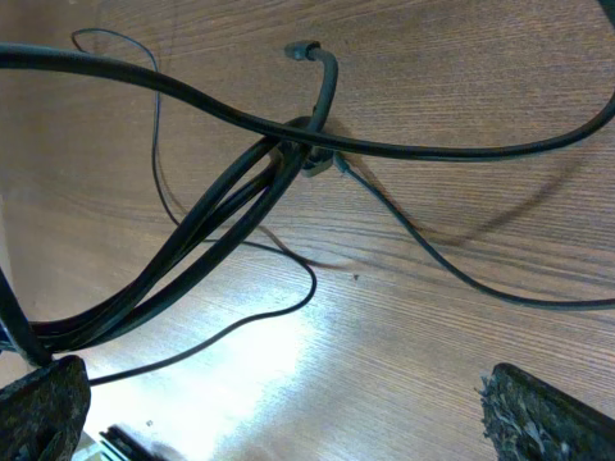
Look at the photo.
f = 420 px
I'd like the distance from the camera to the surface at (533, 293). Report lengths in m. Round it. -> It's about 0.23 m away.
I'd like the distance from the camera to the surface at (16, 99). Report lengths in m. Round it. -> 0.63 m from the camera.
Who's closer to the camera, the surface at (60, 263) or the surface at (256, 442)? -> Pretty sure it's the surface at (256, 442).
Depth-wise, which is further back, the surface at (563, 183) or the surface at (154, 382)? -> The surface at (154, 382) is further away.
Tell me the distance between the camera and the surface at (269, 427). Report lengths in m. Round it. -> About 0.38 m from the camera.
